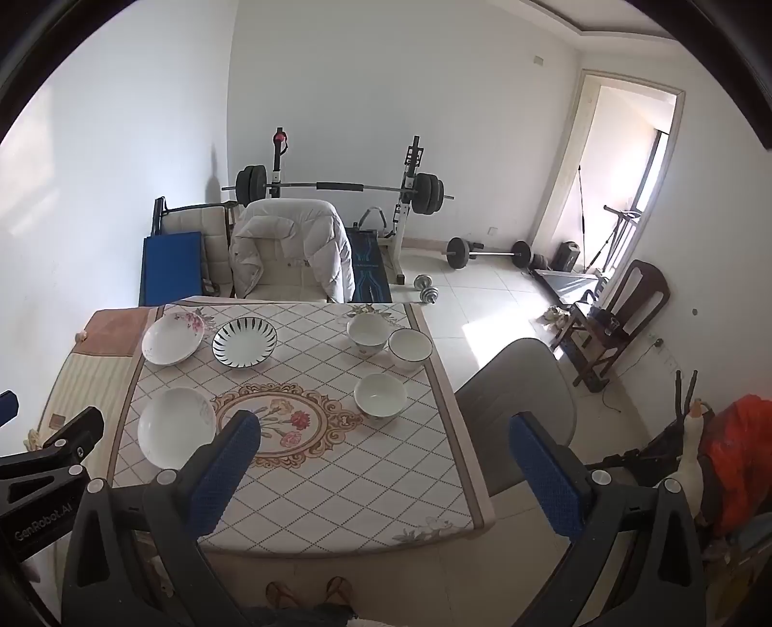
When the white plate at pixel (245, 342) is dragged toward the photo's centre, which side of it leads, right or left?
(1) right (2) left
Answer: 1
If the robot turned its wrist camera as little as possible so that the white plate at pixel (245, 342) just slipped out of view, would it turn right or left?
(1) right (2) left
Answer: 1
